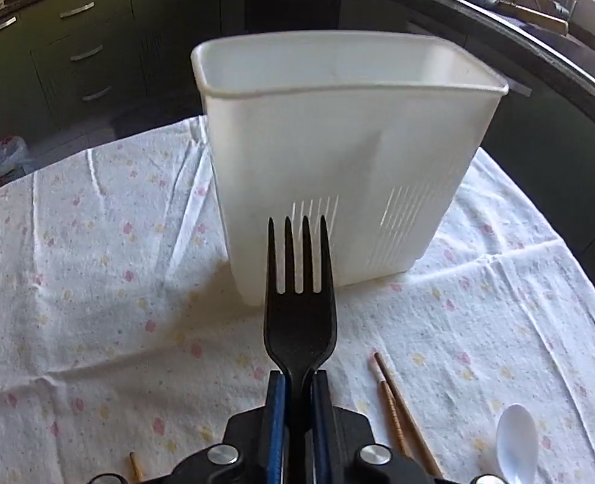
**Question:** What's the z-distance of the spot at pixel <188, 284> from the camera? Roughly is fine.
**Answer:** About 26 centimetres.

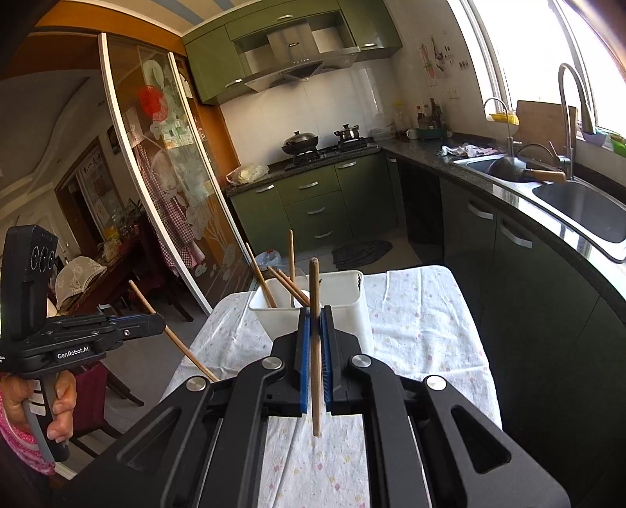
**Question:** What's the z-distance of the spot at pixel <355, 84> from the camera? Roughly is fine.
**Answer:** About 182 centimetres.

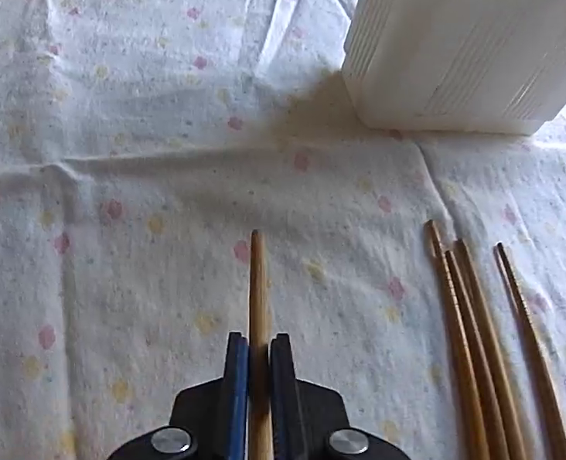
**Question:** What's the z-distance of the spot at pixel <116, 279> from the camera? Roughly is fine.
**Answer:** About 18 centimetres.

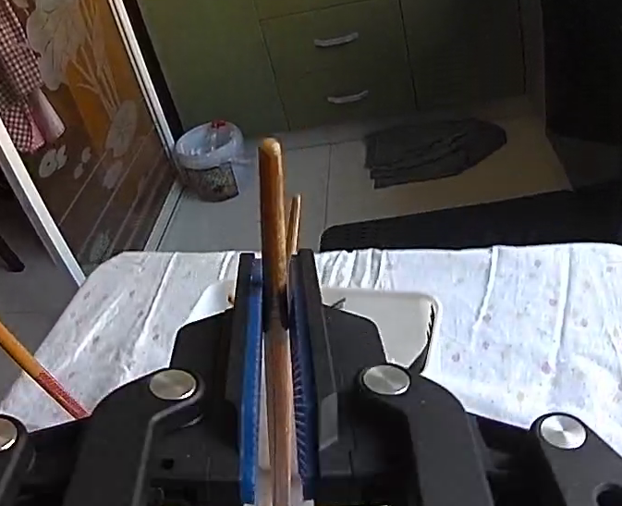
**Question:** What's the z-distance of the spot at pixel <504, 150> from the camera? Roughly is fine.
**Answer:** About 183 centimetres.

